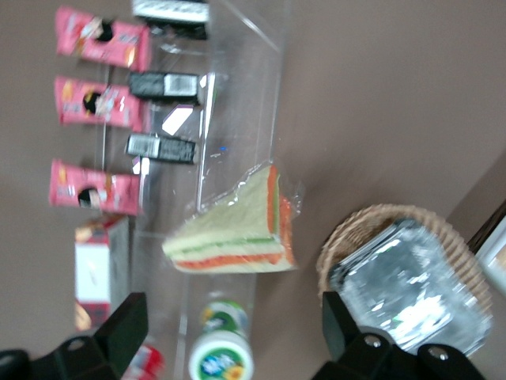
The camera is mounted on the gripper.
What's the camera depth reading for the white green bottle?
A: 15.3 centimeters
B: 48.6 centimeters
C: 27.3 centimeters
C: 27.3 centimeters
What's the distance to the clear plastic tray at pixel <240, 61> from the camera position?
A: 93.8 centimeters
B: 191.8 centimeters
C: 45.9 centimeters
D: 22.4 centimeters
C: 45.9 centimeters
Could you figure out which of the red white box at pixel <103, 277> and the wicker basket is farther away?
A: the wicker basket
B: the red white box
A: the wicker basket
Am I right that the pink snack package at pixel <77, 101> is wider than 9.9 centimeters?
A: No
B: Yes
A: No
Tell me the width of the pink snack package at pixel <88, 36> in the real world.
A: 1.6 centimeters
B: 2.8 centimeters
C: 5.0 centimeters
C: 5.0 centimeters
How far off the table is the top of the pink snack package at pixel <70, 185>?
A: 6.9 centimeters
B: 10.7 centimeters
A: 6.9 centimeters
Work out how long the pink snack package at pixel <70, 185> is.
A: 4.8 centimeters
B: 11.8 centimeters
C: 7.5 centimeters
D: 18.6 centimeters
B: 11.8 centimeters
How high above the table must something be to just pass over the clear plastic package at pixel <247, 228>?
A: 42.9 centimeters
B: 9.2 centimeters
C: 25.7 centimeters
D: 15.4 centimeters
C: 25.7 centimeters
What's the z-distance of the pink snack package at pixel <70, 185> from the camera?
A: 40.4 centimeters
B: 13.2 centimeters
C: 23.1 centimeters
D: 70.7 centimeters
A: 40.4 centimeters
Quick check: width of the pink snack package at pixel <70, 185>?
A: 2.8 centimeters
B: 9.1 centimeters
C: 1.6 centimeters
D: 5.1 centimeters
D: 5.1 centimeters
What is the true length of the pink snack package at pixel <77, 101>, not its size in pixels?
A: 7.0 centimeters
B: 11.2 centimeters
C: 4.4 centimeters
B: 11.2 centimeters
